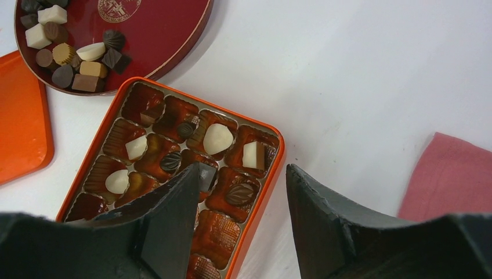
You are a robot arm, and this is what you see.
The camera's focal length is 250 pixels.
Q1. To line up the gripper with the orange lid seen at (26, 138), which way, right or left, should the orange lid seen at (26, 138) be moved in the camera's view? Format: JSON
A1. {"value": "right"}

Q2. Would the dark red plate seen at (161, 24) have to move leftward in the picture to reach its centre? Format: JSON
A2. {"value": "no"}

